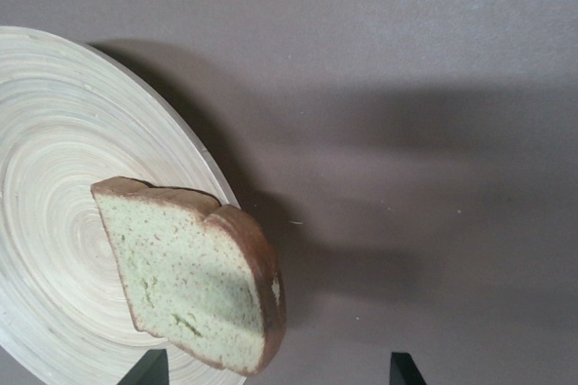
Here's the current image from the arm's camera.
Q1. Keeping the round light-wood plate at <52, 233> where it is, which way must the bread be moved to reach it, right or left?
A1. left

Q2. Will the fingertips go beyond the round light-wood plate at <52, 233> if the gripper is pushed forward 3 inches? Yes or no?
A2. no

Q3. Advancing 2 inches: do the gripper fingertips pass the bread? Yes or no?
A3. no

